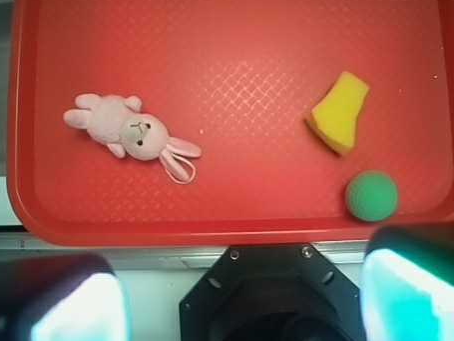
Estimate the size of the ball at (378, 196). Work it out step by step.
Physical size ≈ 4.0 cm
Edges: (346, 196), (397, 196)
Size in the image = 397 - 346 = 51 px
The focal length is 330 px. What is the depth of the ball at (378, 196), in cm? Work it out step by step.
Depth = focal length × physical size / size in the image = 330 × 4.0 / 51 = 25.9 cm
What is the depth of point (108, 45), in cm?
29.3
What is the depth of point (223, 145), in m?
0.29
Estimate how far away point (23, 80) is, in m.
0.28
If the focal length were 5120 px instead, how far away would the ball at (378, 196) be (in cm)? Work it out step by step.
Depth = focal length × physical size / size in the image = 5120 × 4.0 / 51 = 401.6 cm
